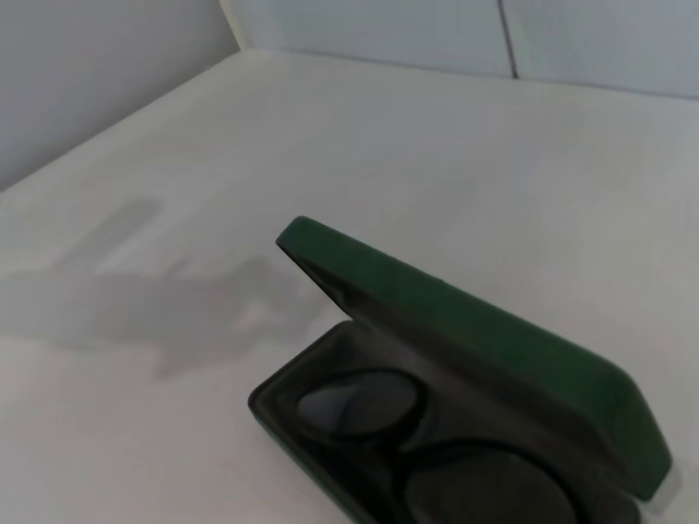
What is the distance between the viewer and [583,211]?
1.364 feet

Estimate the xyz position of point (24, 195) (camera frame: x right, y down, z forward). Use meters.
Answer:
(-0.347, -0.071, 0.698)

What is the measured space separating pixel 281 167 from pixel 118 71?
27.6 centimetres

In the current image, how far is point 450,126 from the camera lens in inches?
21.44

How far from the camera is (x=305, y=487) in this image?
0.327m

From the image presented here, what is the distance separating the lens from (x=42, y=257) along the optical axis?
23.12 inches

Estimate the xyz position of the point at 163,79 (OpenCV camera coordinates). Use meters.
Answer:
(-0.220, -0.210, 0.758)

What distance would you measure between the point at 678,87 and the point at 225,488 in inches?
15.54

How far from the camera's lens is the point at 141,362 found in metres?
0.435

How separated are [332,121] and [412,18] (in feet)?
0.376

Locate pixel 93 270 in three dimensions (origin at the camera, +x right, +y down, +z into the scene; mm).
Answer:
(-215, 5, 543)

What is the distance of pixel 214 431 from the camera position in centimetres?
37.0

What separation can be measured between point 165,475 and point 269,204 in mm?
241

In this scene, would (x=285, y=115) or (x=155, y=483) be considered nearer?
(x=155, y=483)

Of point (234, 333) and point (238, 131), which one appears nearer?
point (234, 333)

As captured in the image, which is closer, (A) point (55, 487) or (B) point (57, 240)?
(A) point (55, 487)

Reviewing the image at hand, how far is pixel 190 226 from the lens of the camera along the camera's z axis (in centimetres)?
54.7

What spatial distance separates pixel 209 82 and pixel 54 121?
0.177m

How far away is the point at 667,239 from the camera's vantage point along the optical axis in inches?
14.78

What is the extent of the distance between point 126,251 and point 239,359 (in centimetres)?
19.7

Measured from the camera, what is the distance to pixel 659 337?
329 millimetres
